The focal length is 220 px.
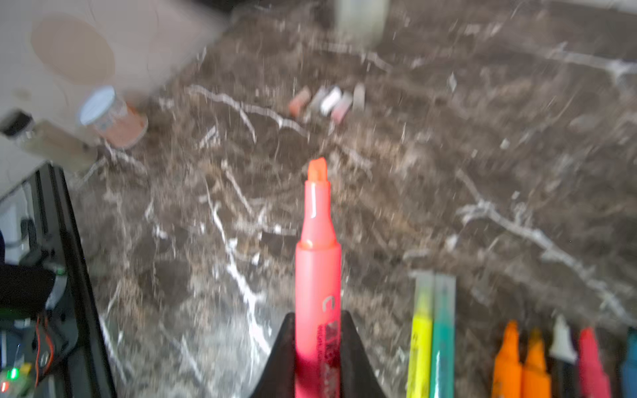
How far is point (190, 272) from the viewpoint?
0.270 meters

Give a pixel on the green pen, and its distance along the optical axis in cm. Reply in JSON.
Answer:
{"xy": [443, 330], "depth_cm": 17.7}

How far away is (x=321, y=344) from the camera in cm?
7.2

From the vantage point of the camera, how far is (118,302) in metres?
0.278

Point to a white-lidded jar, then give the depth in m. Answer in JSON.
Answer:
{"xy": [110, 116], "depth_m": 0.369}

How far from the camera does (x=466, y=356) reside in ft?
0.582

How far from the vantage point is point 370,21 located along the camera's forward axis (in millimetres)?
386

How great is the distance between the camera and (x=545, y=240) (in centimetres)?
19.6

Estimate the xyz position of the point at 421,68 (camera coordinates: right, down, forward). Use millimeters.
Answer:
(147, -169, 313)

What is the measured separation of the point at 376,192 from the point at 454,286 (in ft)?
0.364

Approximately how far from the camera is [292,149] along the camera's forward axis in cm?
31.0

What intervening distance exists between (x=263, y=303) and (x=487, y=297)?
0.208m

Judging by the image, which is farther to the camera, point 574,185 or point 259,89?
point 259,89

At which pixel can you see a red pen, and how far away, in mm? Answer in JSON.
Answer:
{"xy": [317, 248], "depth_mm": 71}

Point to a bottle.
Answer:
[51, 141]

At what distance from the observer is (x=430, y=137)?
0.265 meters

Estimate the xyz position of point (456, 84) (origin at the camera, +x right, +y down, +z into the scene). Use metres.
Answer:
(0.180, -0.137, 0.288)

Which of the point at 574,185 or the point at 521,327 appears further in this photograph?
the point at 574,185

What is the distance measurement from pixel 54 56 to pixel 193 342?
0.506 meters

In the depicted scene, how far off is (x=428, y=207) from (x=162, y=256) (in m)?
0.329

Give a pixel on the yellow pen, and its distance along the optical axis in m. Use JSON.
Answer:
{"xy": [420, 330], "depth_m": 0.181}

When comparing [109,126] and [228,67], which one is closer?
[109,126]
